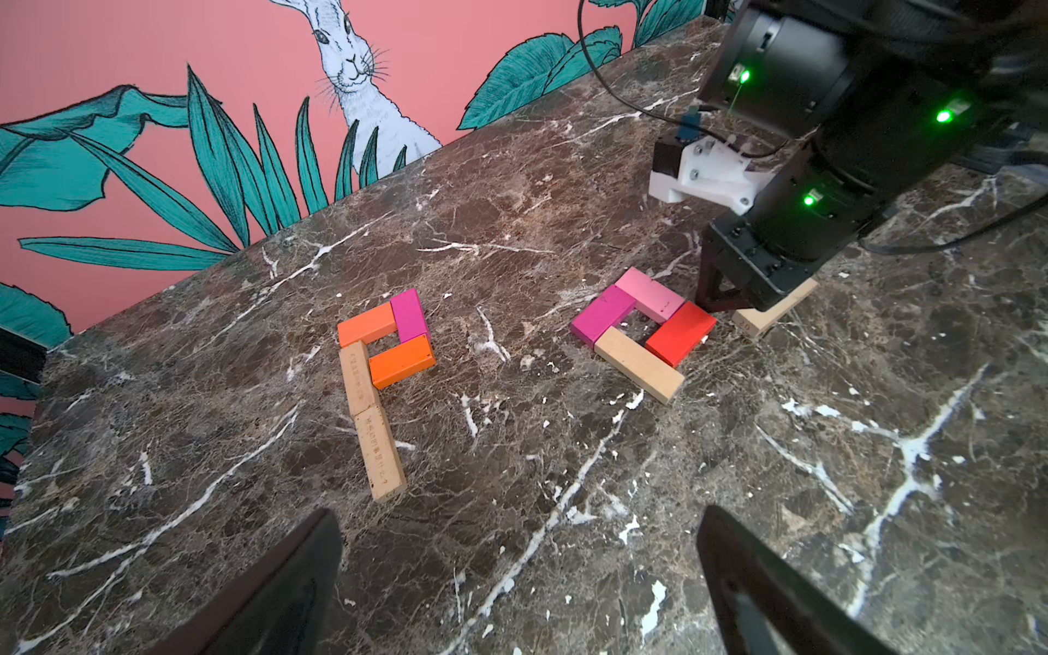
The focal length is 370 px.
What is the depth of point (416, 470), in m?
0.313
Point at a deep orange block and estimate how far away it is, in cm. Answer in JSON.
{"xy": [403, 363], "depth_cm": 35.5}
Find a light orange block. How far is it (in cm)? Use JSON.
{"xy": [368, 329], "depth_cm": 38.3}
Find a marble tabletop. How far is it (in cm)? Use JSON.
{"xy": [567, 511], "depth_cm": 27.9}
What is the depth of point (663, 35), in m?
0.658
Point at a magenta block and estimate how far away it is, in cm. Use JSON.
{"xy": [409, 315], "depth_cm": 38.4}
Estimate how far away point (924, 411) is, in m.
0.276
